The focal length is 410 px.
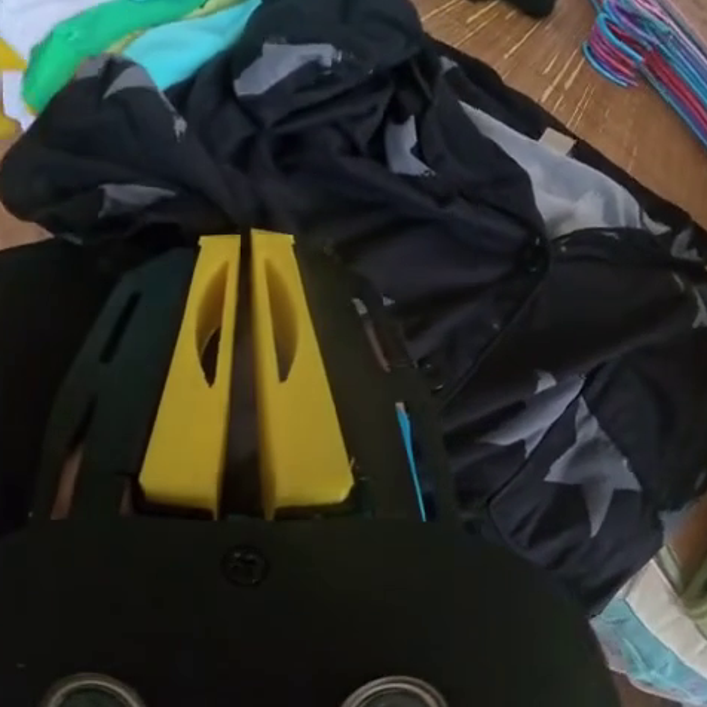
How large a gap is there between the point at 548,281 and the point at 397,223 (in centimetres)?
11.5

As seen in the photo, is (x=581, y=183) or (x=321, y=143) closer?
(x=321, y=143)

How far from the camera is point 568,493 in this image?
261mm

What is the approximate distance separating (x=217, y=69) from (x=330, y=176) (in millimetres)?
112

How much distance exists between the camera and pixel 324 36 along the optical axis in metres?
0.22

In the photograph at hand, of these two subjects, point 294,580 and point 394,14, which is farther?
point 394,14

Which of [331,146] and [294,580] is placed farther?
[331,146]

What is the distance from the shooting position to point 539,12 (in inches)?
16.10

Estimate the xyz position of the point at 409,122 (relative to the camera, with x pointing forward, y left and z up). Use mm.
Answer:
(273, -48, 163)

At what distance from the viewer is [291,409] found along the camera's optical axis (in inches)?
3.00

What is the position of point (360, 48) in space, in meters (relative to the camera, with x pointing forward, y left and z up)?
(0.233, -0.015, 0.202)

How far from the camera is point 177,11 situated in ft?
0.79

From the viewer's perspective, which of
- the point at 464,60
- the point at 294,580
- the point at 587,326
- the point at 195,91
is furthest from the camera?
the point at 464,60

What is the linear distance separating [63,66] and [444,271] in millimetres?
333

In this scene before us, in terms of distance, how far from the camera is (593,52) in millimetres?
412

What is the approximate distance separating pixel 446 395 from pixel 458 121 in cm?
20.2

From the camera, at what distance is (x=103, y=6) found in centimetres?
20.8

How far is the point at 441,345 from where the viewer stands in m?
0.26

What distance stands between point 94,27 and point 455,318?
35.1 centimetres

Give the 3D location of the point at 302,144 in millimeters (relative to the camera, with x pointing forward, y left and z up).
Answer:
(255, 31, 140)

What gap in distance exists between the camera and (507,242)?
0.897 ft

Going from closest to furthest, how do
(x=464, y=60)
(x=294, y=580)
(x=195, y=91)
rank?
(x=294, y=580)
(x=195, y=91)
(x=464, y=60)

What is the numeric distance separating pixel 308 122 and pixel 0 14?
1.381ft
